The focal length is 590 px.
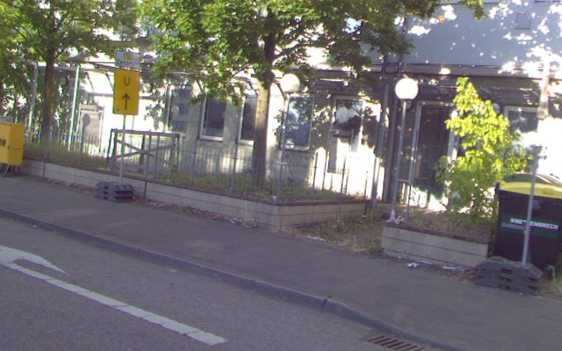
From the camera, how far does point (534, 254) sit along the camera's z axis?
8298mm

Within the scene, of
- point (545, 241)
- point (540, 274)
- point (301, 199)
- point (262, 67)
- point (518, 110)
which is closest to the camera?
point (540, 274)

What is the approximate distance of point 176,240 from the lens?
358 inches

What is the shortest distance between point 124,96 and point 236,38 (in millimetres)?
3111

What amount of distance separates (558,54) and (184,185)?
9052 mm

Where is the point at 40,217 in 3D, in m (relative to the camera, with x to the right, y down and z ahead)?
(-3.89, 0.65, 9.89)

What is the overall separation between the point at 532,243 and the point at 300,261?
3.26m

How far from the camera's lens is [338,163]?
13.9 m

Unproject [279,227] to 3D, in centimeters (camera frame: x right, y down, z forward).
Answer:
(-1, 89, 1058)

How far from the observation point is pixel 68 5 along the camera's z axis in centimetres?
1488

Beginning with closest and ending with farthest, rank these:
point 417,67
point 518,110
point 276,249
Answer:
point 276,249 < point 518,110 < point 417,67

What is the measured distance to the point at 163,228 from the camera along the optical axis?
32.4 feet

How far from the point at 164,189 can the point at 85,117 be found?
7861mm

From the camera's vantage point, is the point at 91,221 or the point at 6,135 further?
the point at 6,135

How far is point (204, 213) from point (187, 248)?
9.60 feet

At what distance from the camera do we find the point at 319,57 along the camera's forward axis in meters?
16.9

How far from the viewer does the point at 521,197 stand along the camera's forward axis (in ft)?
27.3

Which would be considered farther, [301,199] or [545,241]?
[301,199]

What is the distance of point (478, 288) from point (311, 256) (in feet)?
8.03

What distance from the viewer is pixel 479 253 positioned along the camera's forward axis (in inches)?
328

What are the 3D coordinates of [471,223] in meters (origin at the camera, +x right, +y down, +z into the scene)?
(3.52, 0.84, 10.57)

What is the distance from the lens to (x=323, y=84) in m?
16.8

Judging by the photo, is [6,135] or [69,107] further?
[69,107]
